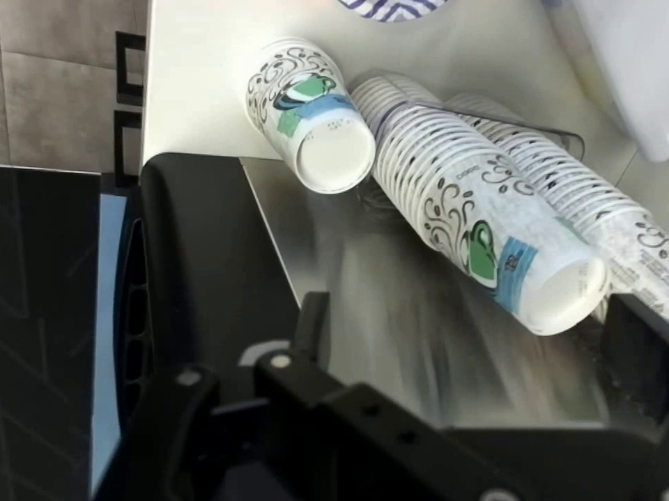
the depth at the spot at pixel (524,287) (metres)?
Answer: 0.288
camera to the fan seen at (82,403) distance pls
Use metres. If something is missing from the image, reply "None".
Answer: None
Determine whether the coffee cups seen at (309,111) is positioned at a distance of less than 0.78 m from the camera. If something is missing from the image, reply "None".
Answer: Yes.
